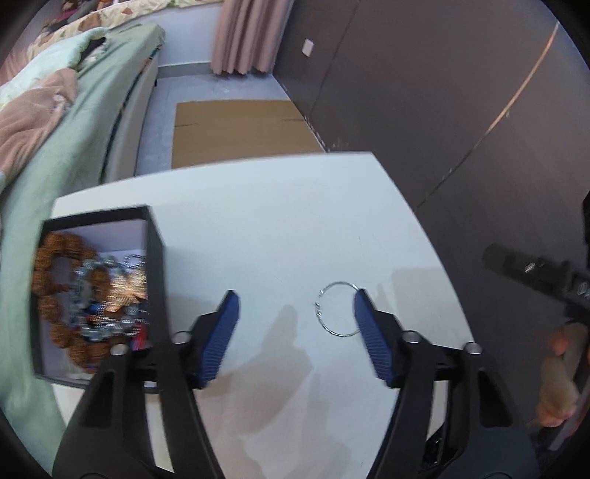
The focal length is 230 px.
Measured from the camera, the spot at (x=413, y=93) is 0.521 meters away.
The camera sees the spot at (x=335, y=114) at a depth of 0.883 meters.
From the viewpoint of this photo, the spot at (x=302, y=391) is 0.147 meters away.
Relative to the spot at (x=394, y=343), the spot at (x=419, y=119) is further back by 0.467 meters.
